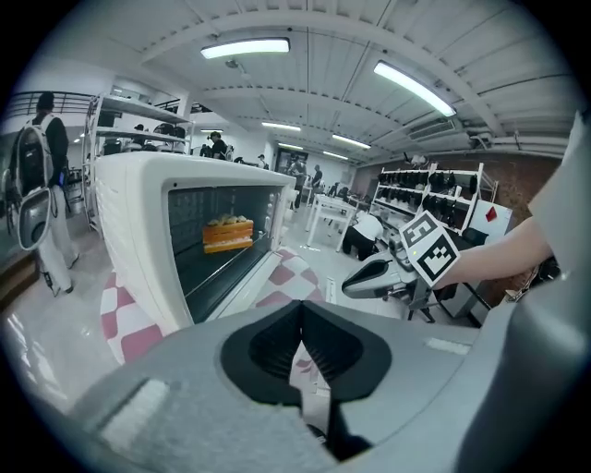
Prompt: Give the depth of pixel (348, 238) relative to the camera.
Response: 222.2 cm

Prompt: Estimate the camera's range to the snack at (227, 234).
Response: 27.8 cm

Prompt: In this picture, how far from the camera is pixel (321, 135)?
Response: 405.3 cm

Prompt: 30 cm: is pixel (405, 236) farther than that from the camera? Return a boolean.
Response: false

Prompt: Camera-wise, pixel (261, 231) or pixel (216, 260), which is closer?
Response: pixel (216, 260)

